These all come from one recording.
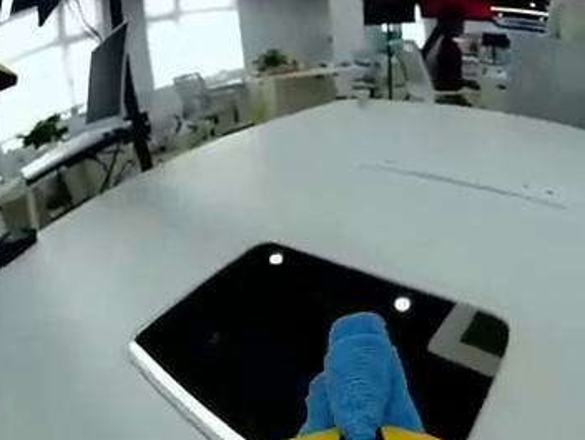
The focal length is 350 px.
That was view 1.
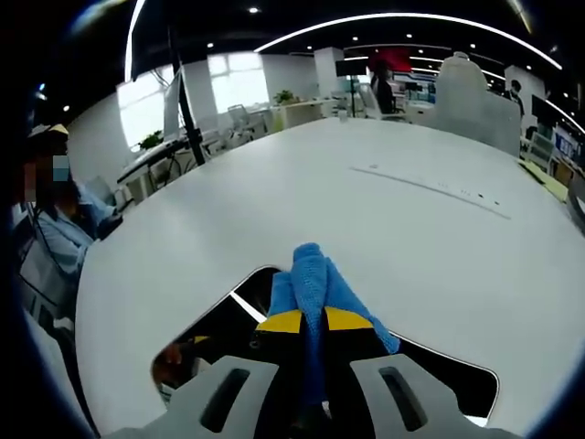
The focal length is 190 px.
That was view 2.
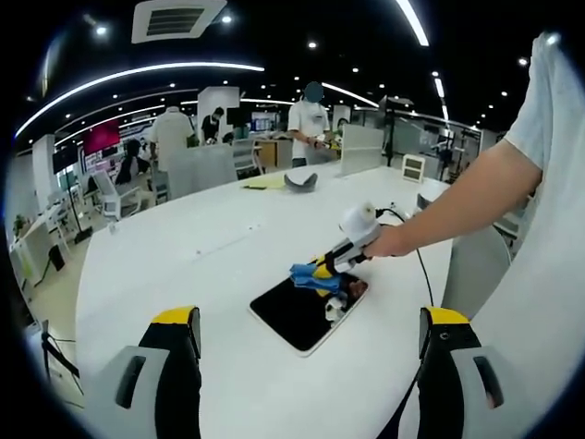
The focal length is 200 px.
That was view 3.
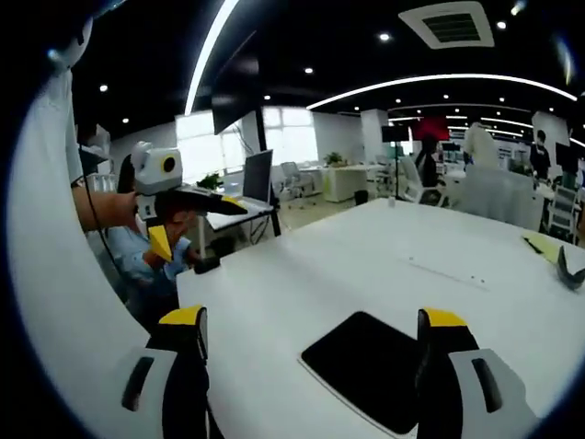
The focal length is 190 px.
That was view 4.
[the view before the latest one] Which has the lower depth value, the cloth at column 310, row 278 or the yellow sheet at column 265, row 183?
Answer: The cloth
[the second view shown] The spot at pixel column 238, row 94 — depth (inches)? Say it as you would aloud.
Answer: One hundred fifty-seven inches
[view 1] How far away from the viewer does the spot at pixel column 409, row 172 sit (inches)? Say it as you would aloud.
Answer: Eighteen inches
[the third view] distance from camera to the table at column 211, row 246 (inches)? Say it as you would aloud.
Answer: Twenty-two inches
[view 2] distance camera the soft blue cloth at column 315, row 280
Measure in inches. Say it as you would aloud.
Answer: Five inches
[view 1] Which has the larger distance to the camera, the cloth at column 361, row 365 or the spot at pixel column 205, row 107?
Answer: The spot at pixel column 205, row 107
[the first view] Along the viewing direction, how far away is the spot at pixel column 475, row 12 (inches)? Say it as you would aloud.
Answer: Eighty-five inches
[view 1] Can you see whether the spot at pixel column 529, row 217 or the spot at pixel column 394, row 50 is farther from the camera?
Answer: The spot at pixel column 394, row 50
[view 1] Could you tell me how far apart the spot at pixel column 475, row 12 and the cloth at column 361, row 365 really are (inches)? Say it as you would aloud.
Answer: One hundred eighteen inches
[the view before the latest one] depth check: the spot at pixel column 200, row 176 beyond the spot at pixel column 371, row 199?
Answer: Yes
